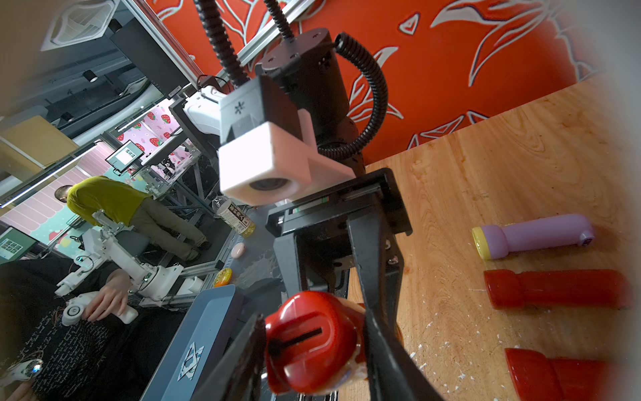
From the viewpoint of this photo, the point at (x=236, y=164) is 9.4 centimetres away.
Given the point at (x=97, y=311) and the point at (x=369, y=290), the farther one from the lens is the point at (x=97, y=311).
A string stretched from the point at (x=391, y=213) to the point at (x=236, y=164) would measure 11.2 centimetres.
The distance between the camera and the point at (x=393, y=111) comes out to 62.6 centimetres.
